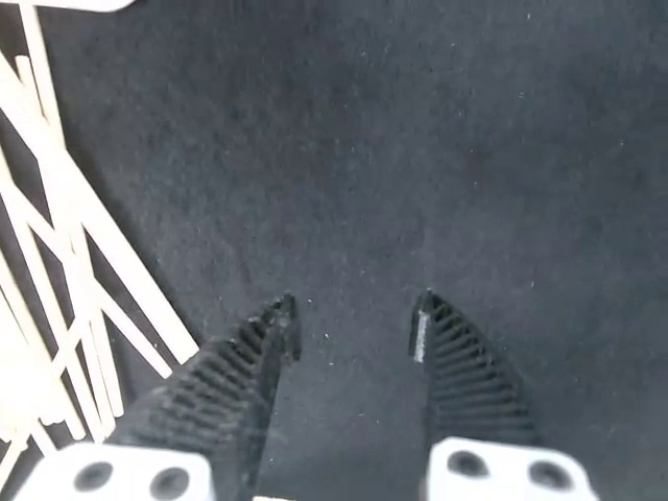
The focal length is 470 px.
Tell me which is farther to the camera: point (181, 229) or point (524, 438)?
point (181, 229)

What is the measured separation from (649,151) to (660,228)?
1.39 inches

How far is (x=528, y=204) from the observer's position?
0.21 meters

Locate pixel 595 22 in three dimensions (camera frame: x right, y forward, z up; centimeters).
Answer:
(10.5, 18.7, 8.8)

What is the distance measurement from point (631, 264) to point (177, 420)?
21.1 cm

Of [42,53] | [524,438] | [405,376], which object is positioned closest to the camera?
[524,438]

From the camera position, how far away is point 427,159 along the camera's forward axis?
20.4 centimetres

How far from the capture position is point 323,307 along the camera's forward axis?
0.733 ft

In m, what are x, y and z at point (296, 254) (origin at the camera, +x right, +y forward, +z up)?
(-0.014, 0.216, -0.005)

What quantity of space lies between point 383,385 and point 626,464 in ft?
0.45

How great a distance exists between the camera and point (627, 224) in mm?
211

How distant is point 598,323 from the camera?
8.85 inches

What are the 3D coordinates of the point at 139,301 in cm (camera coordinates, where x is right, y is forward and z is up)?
(-8.8, 22.2, -2.7)

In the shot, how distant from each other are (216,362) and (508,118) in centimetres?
15.9

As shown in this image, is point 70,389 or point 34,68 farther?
point 70,389

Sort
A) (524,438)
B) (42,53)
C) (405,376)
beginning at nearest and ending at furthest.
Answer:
1. (524,438)
2. (42,53)
3. (405,376)

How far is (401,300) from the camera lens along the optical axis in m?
0.22

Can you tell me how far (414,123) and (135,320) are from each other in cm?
15.7

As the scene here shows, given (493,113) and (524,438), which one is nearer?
(524,438)

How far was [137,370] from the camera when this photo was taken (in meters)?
0.23

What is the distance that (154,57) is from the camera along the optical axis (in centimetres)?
19.3

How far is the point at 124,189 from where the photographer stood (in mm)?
209

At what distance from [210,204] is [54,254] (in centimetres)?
7.6
